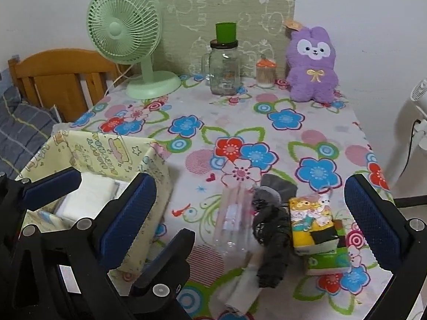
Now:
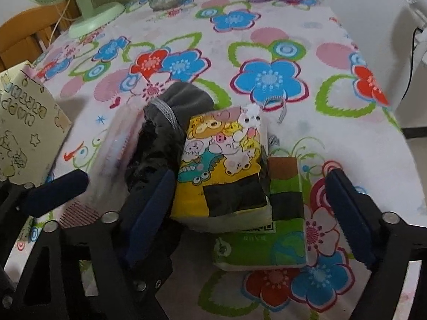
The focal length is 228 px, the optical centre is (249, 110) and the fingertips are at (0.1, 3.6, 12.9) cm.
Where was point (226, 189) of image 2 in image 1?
[319, 233]
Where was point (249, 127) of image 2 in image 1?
[325, 205]
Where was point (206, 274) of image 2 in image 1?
[296, 281]
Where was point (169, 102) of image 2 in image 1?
[273, 188]
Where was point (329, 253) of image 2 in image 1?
[357, 266]
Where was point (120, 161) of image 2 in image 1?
[241, 222]
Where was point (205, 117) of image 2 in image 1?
[299, 199]
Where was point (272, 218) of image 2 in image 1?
[336, 246]
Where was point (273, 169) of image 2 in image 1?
[335, 225]
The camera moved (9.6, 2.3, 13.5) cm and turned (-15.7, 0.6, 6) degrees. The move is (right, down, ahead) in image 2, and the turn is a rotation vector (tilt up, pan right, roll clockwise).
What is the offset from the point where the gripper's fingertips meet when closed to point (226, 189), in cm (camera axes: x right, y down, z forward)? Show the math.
Match in image 1: (319, 233)
Lens distortion: too large to triangulate
Depth ~ 10.6 cm
Right of the camera = (x - centre x) * depth / focal length = (226 - 249) * 10.6 / 228 = -1.1 cm
Down from the camera = (y - centre y) * depth / focal length = (189 - 110) * 10.6 / 228 = 3.7 cm
From the fingertips = (right, down, depth) - fingertips = (-1.1, 3.7, 10.6) - (0.1, 3.6, 12.9) = (-1.2, 0.1, -2.3) cm
Would closing now pinch that exact spot? yes
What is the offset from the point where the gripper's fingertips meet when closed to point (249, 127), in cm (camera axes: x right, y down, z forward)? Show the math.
Match in image 1: (325, 205)
Lens distortion: too large to triangulate
Depth ~ 13.3 cm
Right of the camera = (x - centre x) * depth / focal length = (249 - 249) * 13.3 / 228 = 0.0 cm
Down from the camera = (y - centre y) * depth / focal length = (127 - 110) * 13.3 / 228 = 1.0 cm
From the fingertips = (right, down, depth) - fingertips = (0.0, 1.0, 13.3) - (0.1, 3.6, 12.9) = (-0.1, -2.6, 0.4) cm
Would closing now pinch that exact spot? no
